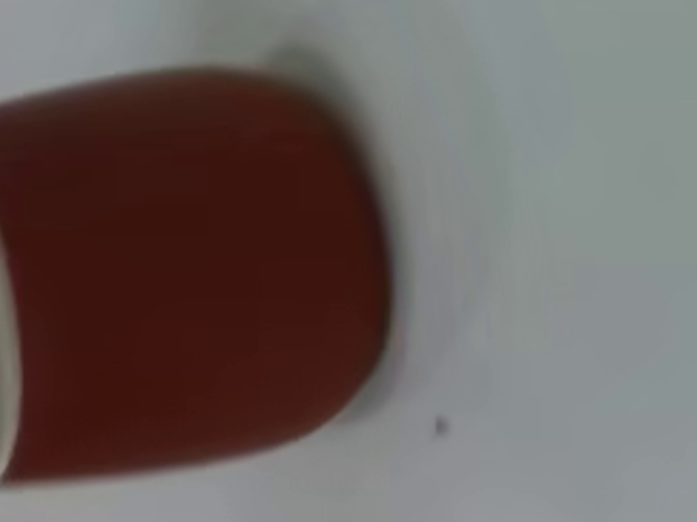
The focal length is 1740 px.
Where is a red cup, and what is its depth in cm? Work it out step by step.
Position in the image: (150, 256)
Opposite edges: (121, 78), (172, 465)
Apparent size = √((172 - 121)² + (465 - 78)²) = 390 px
Actual size ≈ 8.5 cm
Depth = focal length · actual size / apparent size = 1740 · 8.5 / 390 = 37.9 cm
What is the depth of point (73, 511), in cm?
58.6
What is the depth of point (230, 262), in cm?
36.9
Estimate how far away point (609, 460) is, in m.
0.334
